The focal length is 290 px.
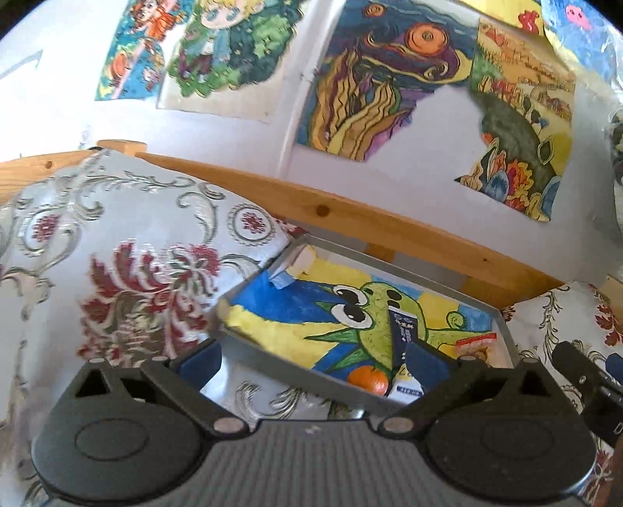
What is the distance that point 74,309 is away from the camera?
0.190m

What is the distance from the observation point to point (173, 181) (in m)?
0.330

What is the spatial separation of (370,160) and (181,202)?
0.322 m

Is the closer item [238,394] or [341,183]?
[238,394]

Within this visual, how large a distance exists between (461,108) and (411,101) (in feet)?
0.313

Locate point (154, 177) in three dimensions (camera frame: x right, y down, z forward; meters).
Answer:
(-0.207, -0.121, 0.319)

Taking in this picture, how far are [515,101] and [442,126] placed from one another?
0.178 meters

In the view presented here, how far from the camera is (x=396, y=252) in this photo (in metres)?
0.458

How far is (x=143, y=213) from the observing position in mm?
287

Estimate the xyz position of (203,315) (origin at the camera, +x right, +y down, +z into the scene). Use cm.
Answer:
(-11.0, 4.5, 27.2)

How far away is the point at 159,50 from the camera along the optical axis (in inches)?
16.84

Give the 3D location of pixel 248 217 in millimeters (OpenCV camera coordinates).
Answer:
(-88, -72, 373)

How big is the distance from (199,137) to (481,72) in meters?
0.562

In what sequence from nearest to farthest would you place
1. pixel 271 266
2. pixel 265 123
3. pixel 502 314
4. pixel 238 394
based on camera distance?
1. pixel 238 394
2. pixel 271 266
3. pixel 502 314
4. pixel 265 123

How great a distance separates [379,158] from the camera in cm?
47.2

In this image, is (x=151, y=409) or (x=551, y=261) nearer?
(x=151, y=409)

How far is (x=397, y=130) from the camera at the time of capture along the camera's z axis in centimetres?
44.9

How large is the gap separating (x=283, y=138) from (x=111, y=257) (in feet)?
1.175

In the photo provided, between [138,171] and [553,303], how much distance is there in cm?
65.1

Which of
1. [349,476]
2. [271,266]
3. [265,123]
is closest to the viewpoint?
[349,476]

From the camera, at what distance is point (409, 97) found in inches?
16.66

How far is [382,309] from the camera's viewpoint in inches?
15.73

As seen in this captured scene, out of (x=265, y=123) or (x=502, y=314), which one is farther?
(x=265, y=123)
